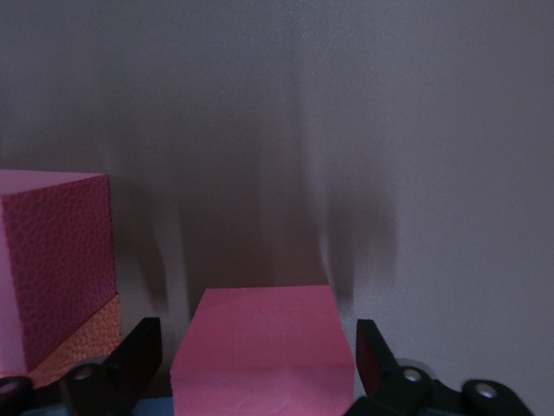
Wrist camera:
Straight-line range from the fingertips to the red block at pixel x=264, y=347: 5.0cm.
